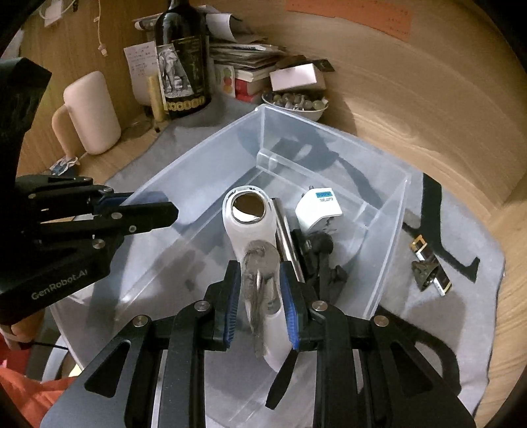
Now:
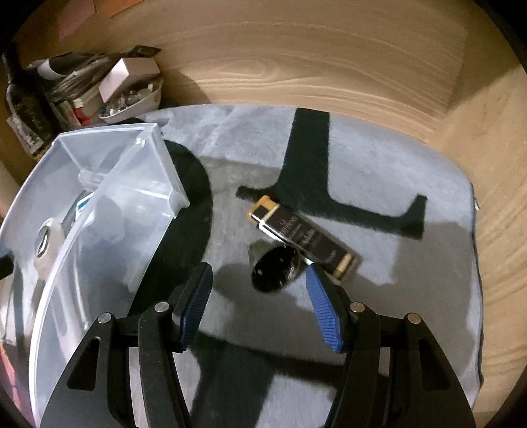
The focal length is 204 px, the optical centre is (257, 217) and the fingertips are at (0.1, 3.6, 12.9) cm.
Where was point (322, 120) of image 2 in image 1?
[438, 190]
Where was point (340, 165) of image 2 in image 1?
[446, 226]
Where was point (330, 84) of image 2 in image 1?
[445, 162]
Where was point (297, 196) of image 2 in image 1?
[429, 239]
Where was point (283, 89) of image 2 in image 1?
[415, 152]
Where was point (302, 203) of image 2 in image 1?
[431, 244]
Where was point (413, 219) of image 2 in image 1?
[472, 270]
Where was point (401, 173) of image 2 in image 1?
[471, 241]
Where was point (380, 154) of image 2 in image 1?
[464, 225]
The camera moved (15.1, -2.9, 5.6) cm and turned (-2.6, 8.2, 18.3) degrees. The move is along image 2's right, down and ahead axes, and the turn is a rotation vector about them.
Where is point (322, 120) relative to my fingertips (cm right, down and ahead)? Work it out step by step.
Same point in image 1: (438, 190)
Lens distortion: too large to triangulate
Estimated depth ≈ 20.2 cm
Right of the camera ≈ 7.3 cm
Down from the camera ≈ -11.0 cm
Offset = (right, down, depth) - fingertips = (7.3, -11.0, 20.2) - (0.1, 3.6, 12.9) = (7.2, -14.6, 7.3) cm
Between the fingers? no
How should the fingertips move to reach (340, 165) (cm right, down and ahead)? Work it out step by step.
Same point in image 1: (446, 226)
Lens distortion: too large to triangulate
Estimated depth ≈ 17.3 cm
Right of the camera ≈ 7.6 cm
Down from the camera ≈ -4.9 cm
Offset = (right, down, depth) - fingertips = (7.6, -4.9, 17.3) - (0.1, 3.6, 12.9) = (7.5, -8.5, 4.4) cm
Between the fingers? no
